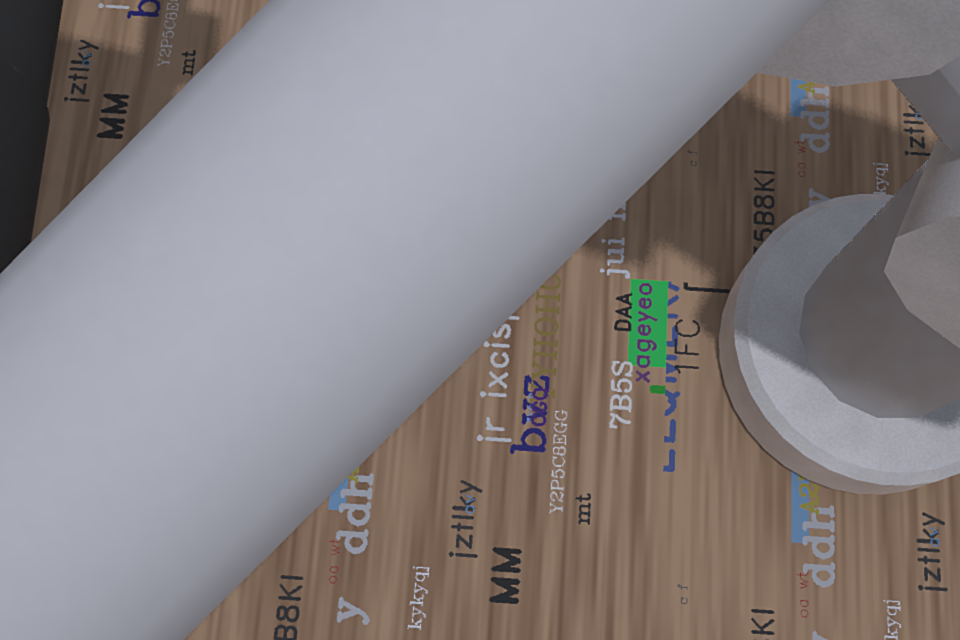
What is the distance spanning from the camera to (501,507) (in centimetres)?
42.4

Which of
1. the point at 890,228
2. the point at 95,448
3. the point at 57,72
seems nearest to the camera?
the point at 95,448

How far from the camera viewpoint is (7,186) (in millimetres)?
224

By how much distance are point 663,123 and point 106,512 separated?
0.100 metres

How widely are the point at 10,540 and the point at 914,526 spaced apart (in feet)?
1.151

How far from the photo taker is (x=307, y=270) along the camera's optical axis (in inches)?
6.23

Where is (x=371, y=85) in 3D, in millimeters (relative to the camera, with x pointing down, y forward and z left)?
(-33, 157, 15)

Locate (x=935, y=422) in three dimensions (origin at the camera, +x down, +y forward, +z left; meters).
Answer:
(0.036, 0.397, -0.160)

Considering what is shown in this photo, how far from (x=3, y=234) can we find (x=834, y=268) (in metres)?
0.260

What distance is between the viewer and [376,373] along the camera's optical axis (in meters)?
0.168

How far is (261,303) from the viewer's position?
6.23 inches

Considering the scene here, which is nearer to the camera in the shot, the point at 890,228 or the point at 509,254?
the point at 509,254

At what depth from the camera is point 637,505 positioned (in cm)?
42.4

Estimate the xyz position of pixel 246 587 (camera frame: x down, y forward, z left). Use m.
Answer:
(0.099, 0.416, 0.086)

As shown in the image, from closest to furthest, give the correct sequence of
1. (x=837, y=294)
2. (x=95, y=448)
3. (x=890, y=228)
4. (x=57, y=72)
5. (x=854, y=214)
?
(x=95, y=448) → (x=890, y=228) → (x=837, y=294) → (x=854, y=214) → (x=57, y=72)

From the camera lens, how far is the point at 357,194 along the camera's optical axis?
0.515 ft

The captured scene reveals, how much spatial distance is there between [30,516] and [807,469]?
1.024ft

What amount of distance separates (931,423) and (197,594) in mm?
299

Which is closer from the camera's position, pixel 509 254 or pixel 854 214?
pixel 509 254

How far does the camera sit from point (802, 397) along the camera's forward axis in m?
0.399

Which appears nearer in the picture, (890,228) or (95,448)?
(95,448)

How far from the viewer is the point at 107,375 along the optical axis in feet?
0.521

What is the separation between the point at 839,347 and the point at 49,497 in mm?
277
